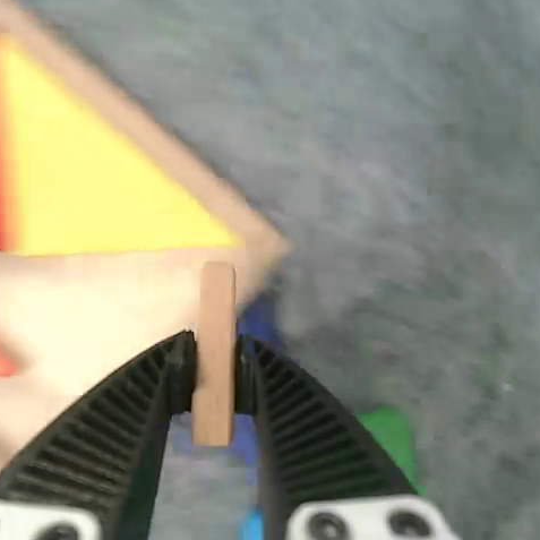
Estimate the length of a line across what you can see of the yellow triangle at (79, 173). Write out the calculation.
Actual size ≈ 4.9 cm
Edges: (13, 250), (117, 131)
Apparent size = √((117 − 13)² + (250 − 131)²) = 158 px
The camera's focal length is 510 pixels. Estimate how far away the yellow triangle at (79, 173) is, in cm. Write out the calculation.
Distance = focal length × actual size / apparent size = 510 × 4.9 / 158 = 15.8 cm
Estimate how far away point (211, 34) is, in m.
0.170
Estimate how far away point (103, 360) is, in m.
0.164
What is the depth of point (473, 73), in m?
0.176
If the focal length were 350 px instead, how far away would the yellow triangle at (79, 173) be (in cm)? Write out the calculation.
Distance = focal length × actual size / apparent size = 350 × 4.9 / 158 = 10.9 cm
